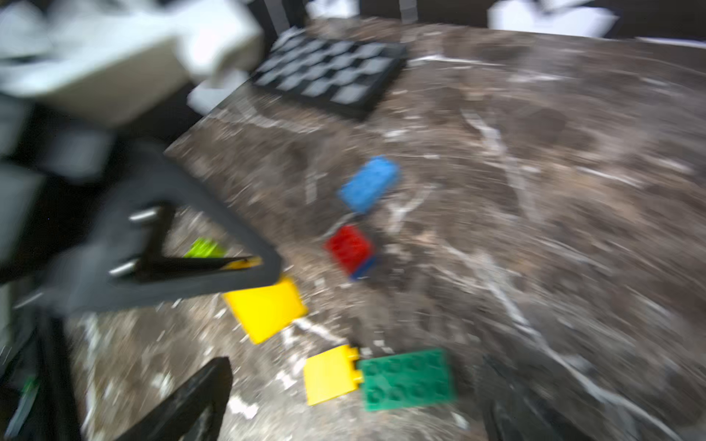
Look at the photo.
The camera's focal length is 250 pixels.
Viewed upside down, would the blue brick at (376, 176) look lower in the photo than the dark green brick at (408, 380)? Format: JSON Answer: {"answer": "yes"}
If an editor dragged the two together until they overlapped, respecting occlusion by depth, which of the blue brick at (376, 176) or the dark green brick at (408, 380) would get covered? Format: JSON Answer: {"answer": "the blue brick"}
